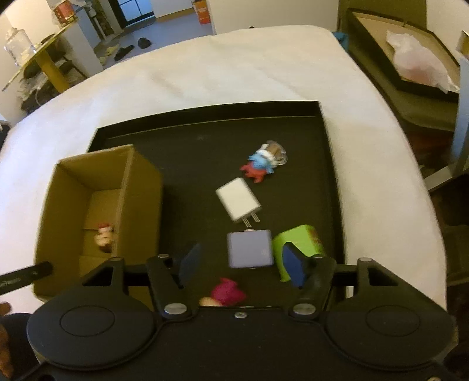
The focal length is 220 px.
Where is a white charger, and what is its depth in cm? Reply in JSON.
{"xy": [238, 199], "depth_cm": 27.0}
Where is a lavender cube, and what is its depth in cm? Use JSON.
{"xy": [249, 248], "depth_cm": 22.1}
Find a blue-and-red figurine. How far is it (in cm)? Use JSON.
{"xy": [260, 165], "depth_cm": 28.5}
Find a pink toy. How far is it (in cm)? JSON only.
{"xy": [227, 294], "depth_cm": 21.9}
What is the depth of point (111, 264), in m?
0.078
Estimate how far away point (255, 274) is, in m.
0.247
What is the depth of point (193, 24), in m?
1.644
